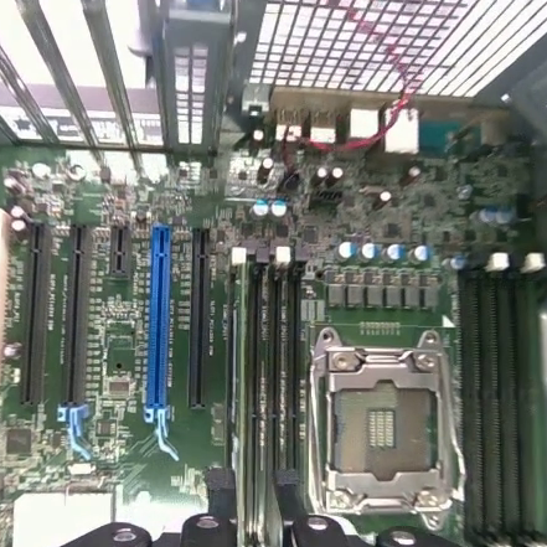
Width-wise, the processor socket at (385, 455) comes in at 0.079 m.
